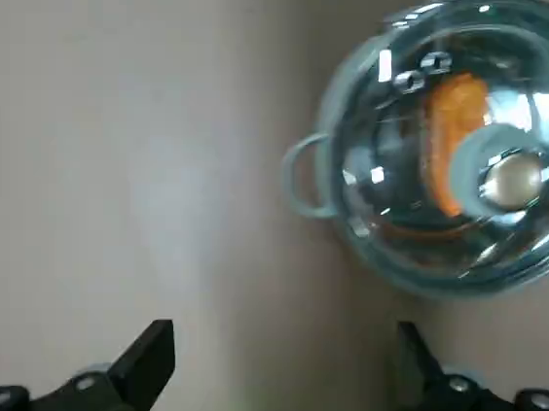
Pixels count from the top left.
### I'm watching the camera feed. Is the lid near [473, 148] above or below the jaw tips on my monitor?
above

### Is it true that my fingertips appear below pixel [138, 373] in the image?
nope

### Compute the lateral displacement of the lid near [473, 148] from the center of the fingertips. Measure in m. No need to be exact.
right 0.12m

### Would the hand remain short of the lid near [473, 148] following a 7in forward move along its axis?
nope

